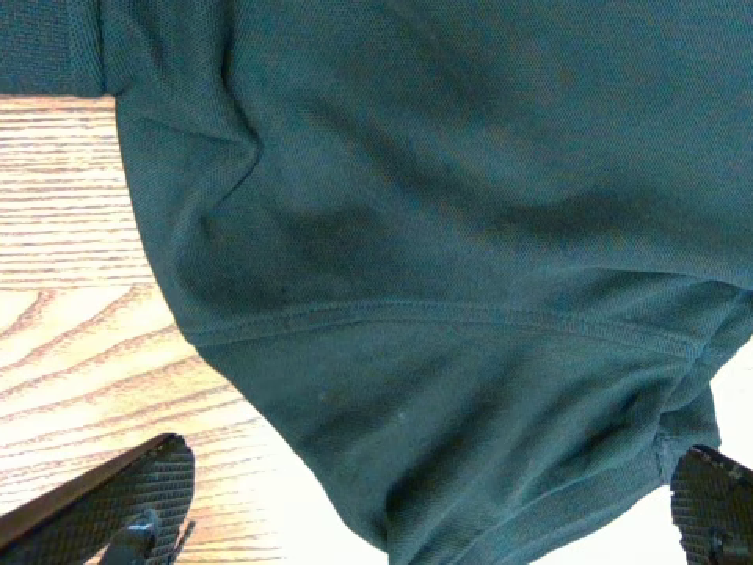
Taking max over x of the image's centre point and the fabric at (491, 203), which would be picked, the centre or the object?
Answer: the object
Which way should the fabric at (491, 203) be pushed to move it toward the nearest side edge of the photo, left or right?
Answer: right
